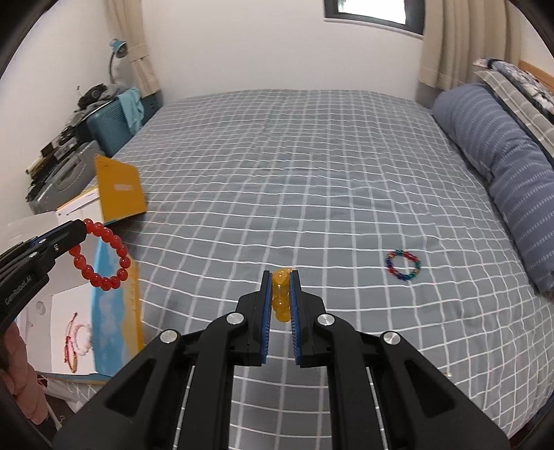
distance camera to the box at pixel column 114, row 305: 0.218 metres
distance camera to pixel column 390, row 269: 0.315 metres
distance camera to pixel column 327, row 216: 0.414 metres
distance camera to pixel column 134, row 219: 0.441 metres
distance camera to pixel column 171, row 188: 0.520 metres
